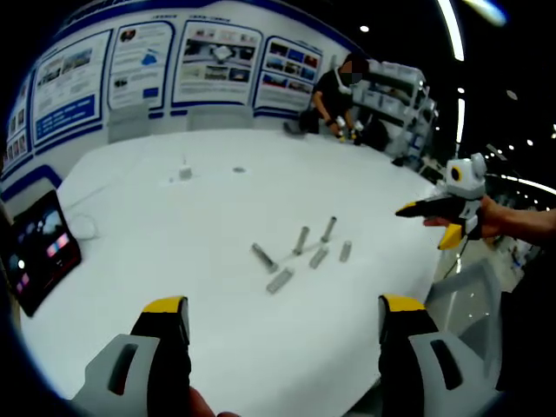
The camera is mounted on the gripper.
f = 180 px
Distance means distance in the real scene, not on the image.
**Question:** Between the spot at (x=129, y=244) and the spot at (x=389, y=71), what's the distance? Round it.
**Answer:** approx. 117 in

**Question:** The pins at pixel (x=301, y=239): less than 7 in from camera?
**Answer:** nope

**Question:** Please give distance of the spot at (x=315, y=67) from the spot at (x=130, y=267). Round it.
**Answer:** approx. 118 in

**Question:** Give the depth of the spot at (x=189, y=247) relative to the camera. Round it.
**Answer:** approx. 11 in

**Question:** How far off is the spot at (x=389, y=71) from whoever took this picture? Round it.
**Answer:** approx. 63 in

**Question:** Say whether the spot at (x=270, y=71) is located less than 40 in from the camera that shot this.
**Answer:** nope

**Question:** Range to the spot at (x=315, y=67)? Round it.
**Answer:** approx. 81 in

**Question:** What's the z-distance of the spot at (x=130, y=267) from the camera? Round it.
**Answer:** approx. 8 in

